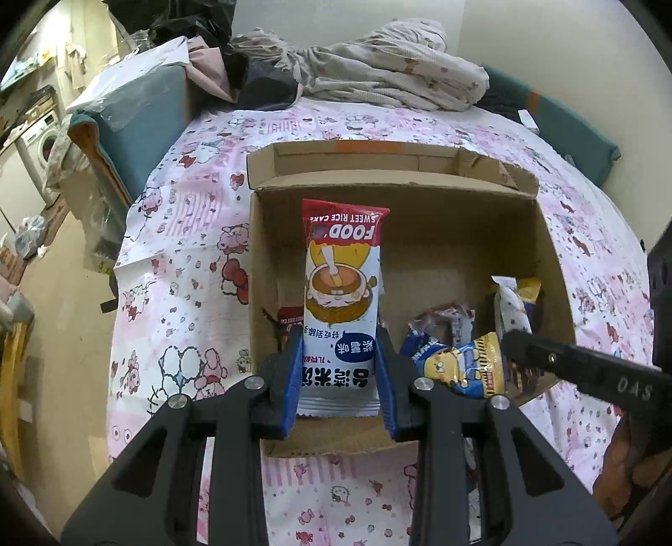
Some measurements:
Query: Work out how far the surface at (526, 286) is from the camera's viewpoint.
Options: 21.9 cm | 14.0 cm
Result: 21.9 cm
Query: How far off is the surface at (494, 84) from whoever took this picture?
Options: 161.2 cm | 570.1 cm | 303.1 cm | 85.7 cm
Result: 85.7 cm
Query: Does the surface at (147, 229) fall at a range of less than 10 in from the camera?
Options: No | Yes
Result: No
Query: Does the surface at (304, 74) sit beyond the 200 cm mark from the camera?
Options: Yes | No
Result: No
